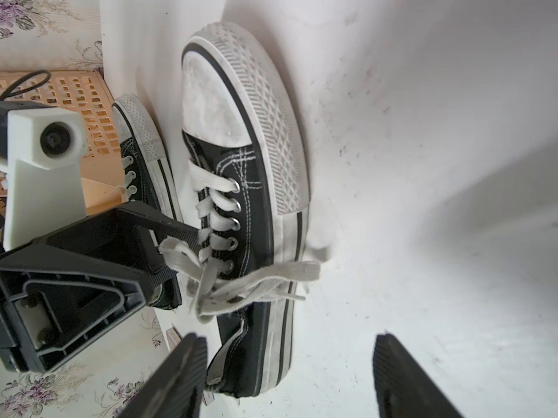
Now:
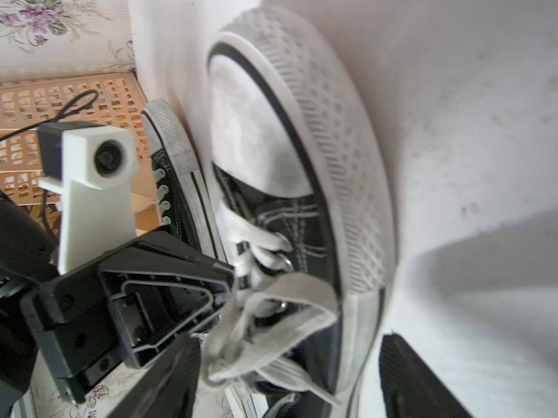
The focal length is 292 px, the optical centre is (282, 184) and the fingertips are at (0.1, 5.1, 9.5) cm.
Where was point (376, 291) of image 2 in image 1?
[295, 214]
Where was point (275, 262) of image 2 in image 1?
[227, 204]
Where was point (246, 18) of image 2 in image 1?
[210, 28]
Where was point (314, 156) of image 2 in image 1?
[252, 117]
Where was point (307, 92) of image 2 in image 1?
[248, 76]
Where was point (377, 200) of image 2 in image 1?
[293, 148]
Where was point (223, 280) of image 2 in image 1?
[190, 233]
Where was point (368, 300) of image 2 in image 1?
[290, 221]
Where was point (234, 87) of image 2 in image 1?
[201, 73]
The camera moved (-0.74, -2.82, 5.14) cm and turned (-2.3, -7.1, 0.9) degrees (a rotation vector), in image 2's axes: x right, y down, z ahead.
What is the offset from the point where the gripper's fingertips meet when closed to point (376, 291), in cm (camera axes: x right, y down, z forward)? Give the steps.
Same point in image 1: (295, 214)
Lens distortion: small
With the camera's turn undone = (295, 214) rotated by (2.3, 7.1, -0.9) degrees = (332, 202)
Disparity in y = 202 - 291 = -89 px
Pixels from centre = 202 - 184 = 18 px
Depth = (focal length * move down - pixels from centre * move ahead) / disparity = (292 * (-2.82) - 18 * 5.14) / (-89) = (-823.44 - 92.52) / (-89) = -915.96 / (-89) = 10.3 cm
Right of the camera: about 3.3 cm
Down from the camera: about 3.5 cm
Offset = (right, down, depth) - fingertips = (3.3, 3.5, 10.3) - (0.1, 5.1, 9.5) = (3.2, -1.6, 0.8) cm
Between the fingers? maybe
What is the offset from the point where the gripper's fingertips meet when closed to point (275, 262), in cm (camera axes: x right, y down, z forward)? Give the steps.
Same point in image 1: (227, 204)
Lens distortion: small
With the camera's turn undone = (227, 204) rotated by (2.3, 7.1, -0.9) degrees = (264, 193)
Disparity in y = 193 - 262 = -69 px
Pixels from centre = 193 - 184 = 9 px
Depth = (focal length * move down - pixels from centre * move ahead) / disparity = (292 * (-2.82) - 9 * 5.14) / (-69) = (-823.44 - 46.26) / (-69) = -869.7 / (-69) = 12.6 cm
Right of the camera: about -0.3 cm
Down from the camera: about 3.2 cm
Offset = (right, down, depth) - fingertips = (-0.3, 3.2, 12.6) - (0.1, 5.1, 9.5) = (-0.4, -1.9, 3.1) cm
Between the fingers? no
